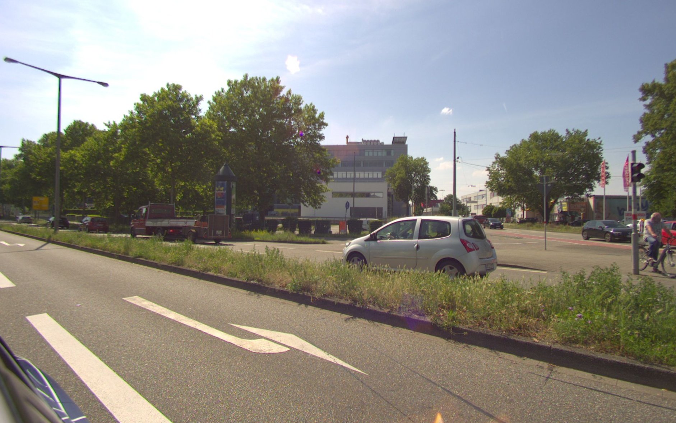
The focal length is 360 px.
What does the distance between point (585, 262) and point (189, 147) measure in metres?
27.7

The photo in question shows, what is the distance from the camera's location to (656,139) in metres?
50.4

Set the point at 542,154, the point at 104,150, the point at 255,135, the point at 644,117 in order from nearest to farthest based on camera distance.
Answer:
the point at 255,135 → the point at 104,150 → the point at 644,117 → the point at 542,154

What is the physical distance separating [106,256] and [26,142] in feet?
218

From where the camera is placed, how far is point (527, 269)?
22.4ft

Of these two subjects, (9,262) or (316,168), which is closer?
(9,262)

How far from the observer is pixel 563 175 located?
77459 mm

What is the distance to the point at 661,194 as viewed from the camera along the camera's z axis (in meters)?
54.1

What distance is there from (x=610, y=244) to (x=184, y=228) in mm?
26091

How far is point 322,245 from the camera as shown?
22.5m

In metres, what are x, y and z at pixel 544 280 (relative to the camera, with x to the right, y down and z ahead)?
(5.04, 1.63, 8.81)

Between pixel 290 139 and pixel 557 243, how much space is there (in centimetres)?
2372

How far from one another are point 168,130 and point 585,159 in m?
81.6

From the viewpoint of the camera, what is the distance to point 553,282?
8654 mm

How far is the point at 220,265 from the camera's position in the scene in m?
8.08

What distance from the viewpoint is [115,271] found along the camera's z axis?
367 inches

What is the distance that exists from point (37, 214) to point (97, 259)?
82216 mm

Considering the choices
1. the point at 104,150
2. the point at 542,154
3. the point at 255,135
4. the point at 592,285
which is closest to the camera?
the point at 592,285

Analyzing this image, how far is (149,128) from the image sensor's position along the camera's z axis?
28.1 metres

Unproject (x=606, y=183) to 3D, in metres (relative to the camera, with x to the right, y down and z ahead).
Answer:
(55.90, -5.65, 75.35)

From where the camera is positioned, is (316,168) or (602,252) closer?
(602,252)

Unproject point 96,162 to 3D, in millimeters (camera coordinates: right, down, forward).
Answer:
(-26534, -5228, 39066)

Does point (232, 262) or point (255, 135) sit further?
point (255, 135)
